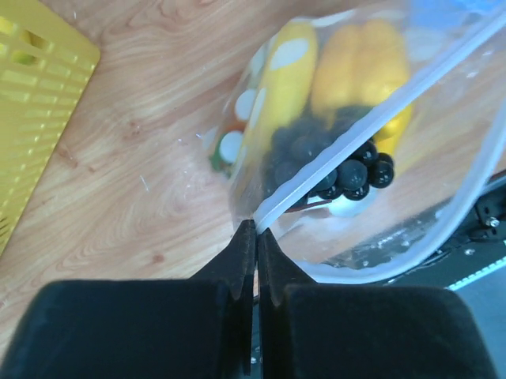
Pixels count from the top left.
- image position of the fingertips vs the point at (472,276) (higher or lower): higher
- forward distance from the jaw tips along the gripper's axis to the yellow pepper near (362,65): 119 millimeters
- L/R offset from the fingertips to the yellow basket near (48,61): 174 millimeters left
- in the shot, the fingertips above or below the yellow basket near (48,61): below
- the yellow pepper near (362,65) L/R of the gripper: right
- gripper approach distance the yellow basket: 157 millimeters
